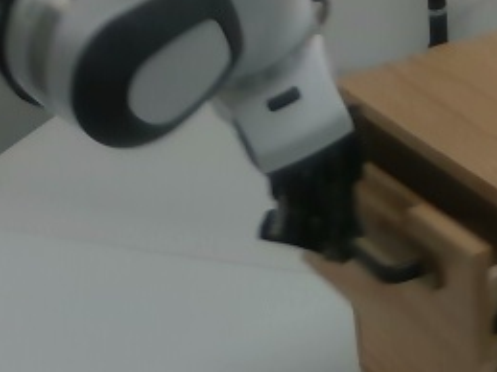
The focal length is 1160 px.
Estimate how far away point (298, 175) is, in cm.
81.6
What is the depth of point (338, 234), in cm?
88.7
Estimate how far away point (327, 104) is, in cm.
71.3
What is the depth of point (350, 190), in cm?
88.7
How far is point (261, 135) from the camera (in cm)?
71.6
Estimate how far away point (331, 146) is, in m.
0.798
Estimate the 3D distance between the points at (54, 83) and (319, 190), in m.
0.242
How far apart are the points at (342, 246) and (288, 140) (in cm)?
19.7
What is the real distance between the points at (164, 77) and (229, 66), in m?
0.045
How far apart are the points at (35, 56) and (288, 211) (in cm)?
23.2
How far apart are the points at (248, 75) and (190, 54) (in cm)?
7.5
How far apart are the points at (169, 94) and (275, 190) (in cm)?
17.9
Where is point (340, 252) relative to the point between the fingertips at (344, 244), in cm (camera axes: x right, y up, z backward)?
-0.4, -0.7, 2.0
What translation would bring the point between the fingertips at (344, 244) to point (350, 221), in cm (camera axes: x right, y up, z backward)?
0.4, 1.7, 1.3
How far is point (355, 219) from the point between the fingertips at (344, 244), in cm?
2.5
